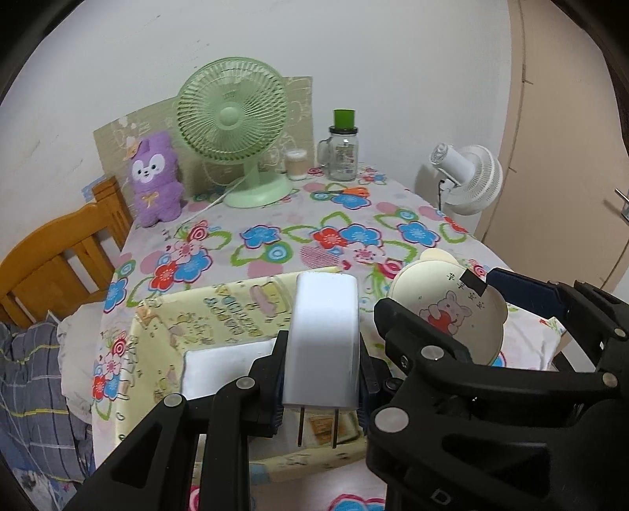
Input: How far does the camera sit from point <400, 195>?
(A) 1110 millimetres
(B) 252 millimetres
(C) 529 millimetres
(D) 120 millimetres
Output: (C) 529 millimetres
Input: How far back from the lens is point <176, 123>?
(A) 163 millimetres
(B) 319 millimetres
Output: (B) 319 millimetres
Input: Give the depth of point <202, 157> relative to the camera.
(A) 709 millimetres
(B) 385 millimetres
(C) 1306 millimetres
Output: (B) 385 millimetres
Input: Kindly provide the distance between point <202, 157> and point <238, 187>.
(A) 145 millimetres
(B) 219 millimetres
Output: (A) 145 millimetres
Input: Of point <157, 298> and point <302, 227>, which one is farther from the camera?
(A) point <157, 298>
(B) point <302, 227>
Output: (B) point <302, 227>
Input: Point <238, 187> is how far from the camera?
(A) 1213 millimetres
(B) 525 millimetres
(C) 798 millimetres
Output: (B) 525 millimetres
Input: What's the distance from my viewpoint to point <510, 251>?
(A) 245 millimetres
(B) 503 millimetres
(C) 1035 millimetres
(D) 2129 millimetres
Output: (C) 1035 millimetres
